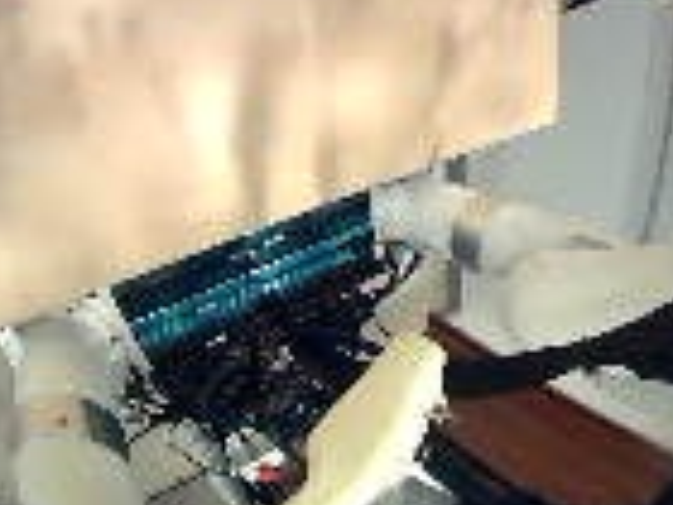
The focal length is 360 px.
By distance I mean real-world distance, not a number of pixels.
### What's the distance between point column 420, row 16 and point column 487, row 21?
Approximately 13.4 cm

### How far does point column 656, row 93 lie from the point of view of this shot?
Approximately 68.7 cm

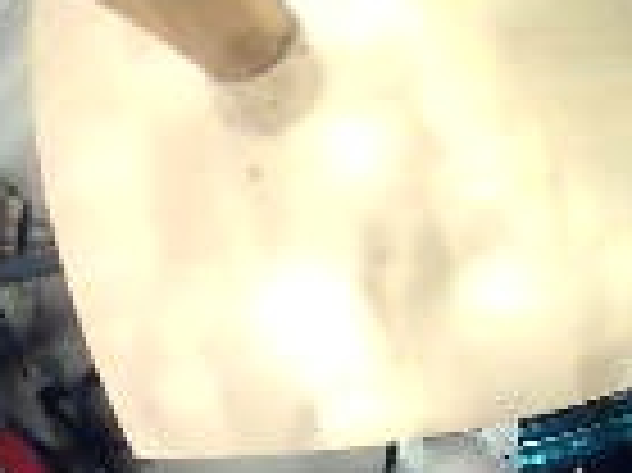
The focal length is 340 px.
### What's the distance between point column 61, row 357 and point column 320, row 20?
Approximately 171.9 cm

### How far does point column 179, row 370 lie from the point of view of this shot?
Approximately 34.6 cm

